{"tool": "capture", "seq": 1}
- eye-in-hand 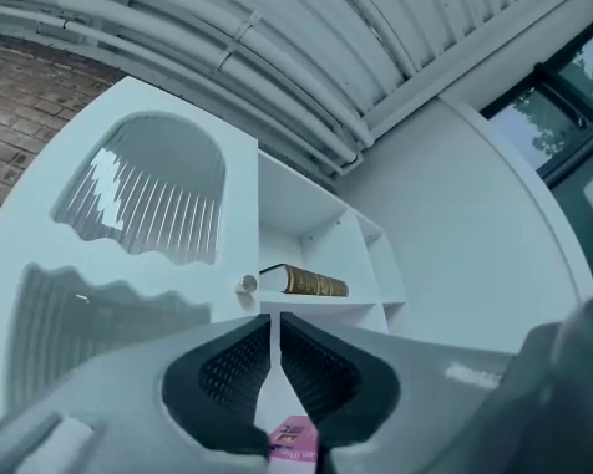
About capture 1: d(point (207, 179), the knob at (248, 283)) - 16.2 centimeters.
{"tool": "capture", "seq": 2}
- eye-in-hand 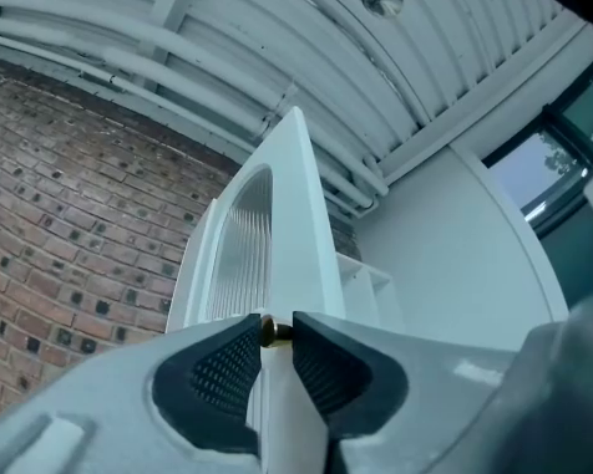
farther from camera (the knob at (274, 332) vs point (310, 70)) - Point (310, 70).
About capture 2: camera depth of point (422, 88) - 101.3 centimeters.
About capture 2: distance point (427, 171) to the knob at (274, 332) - 172.3 centimeters.
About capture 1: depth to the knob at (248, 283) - 21.3 centimeters.
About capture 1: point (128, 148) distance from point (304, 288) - 33.4 centimeters.
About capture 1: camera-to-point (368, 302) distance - 46.0 centimeters.
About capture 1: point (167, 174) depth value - 20.8 centimeters.
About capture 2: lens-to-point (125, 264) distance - 47.1 centimeters.
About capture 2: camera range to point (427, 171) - 131.8 centimeters.
